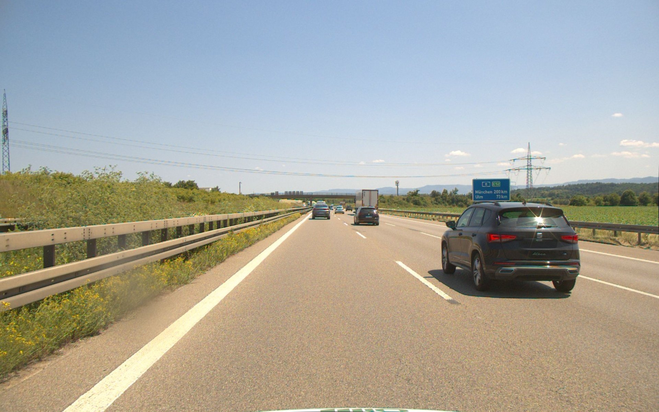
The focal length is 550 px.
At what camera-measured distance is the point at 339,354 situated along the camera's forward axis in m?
5.68

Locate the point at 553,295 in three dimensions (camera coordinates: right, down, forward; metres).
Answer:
(3.79, 1.54, 9.61)

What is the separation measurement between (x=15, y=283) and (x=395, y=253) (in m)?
13.2

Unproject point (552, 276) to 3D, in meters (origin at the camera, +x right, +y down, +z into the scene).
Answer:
(3.21, 1.04, 8.18)

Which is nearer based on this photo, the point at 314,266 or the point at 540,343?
the point at 540,343

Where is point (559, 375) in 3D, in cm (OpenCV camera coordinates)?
(204, 150, 504)

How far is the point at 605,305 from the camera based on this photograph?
865 cm

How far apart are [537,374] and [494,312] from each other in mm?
2963

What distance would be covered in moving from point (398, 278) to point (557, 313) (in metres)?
4.15

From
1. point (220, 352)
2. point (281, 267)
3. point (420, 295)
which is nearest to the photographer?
point (220, 352)

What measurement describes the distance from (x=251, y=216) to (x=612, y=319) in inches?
849

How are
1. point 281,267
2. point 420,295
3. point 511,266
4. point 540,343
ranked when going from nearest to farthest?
1. point 540,343
2. point 511,266
3. point 420,295
4. point 281,267

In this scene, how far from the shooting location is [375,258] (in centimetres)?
1619

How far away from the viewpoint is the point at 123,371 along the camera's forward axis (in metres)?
5.02

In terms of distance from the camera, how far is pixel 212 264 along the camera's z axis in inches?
530

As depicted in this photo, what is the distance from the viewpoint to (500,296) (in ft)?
29.8

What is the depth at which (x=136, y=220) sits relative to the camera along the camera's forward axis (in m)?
10.6

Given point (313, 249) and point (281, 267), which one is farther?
point (313, 249)

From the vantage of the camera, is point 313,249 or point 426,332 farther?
point 313,249

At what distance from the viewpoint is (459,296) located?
9383mm

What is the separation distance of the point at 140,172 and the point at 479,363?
1037 centimetres

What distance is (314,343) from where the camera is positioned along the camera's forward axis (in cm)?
604

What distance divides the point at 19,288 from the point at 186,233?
8660mm
